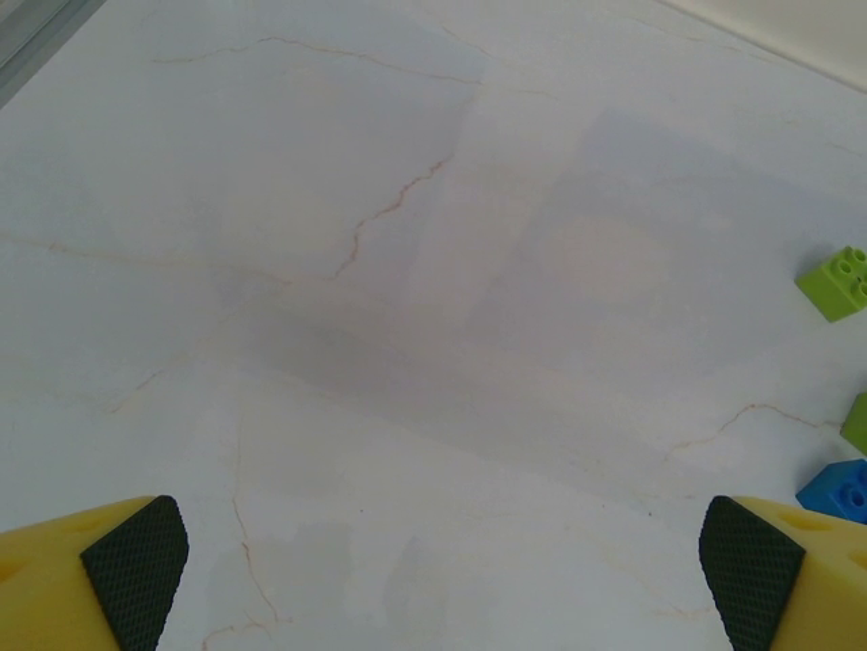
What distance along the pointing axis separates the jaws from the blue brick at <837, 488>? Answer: 0.122 m.
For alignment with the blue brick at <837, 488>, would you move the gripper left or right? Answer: Right.
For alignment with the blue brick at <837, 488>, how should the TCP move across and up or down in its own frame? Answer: 0.187 m to the right, 0.105 m down.
